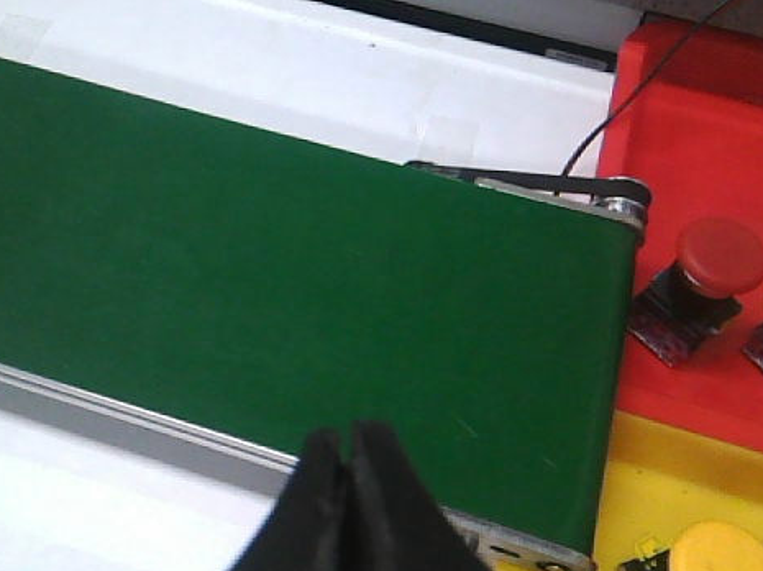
In the direction the gripper is pointing, how far off is the red tray at column 752, row 128? [mm]
Answer:
382
In the direction the gripper is pointing, how far off is the yellow tray at column 671, row 478? [mm]
Answer:
218
Compute the lateral displacement of the red tray at column 752, row 128 from the center of the fingertips. [mm] Count right as positive.
Answer:
236
Is the yellow tray at column 671, row 478 on the left or right of the gripper as seen in the photo?
Answer:
right
